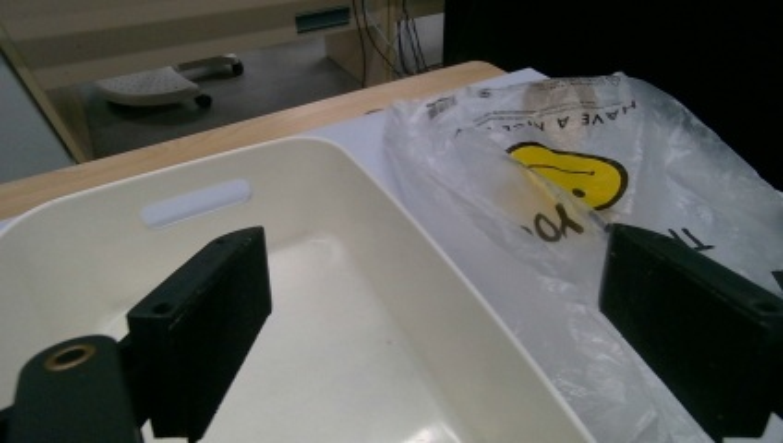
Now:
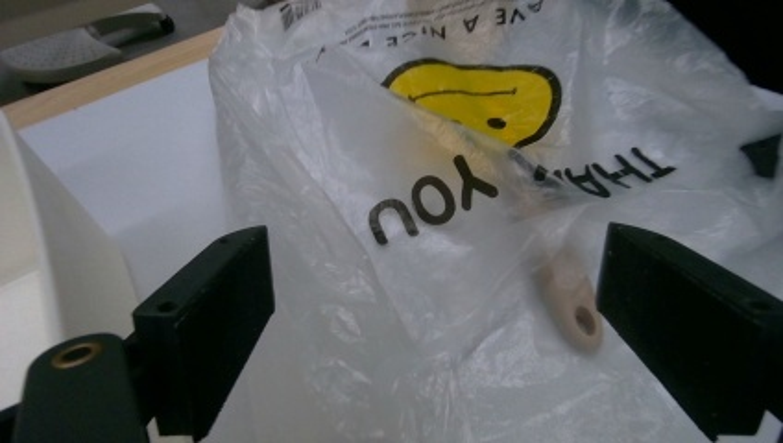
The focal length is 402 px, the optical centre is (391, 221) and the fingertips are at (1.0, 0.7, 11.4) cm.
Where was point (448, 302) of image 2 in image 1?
[559, 288]
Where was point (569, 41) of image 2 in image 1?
[636, 145]
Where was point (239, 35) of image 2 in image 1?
[397, 120]
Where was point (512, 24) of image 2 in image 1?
[593, 125]
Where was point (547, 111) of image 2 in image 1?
[616, 190]
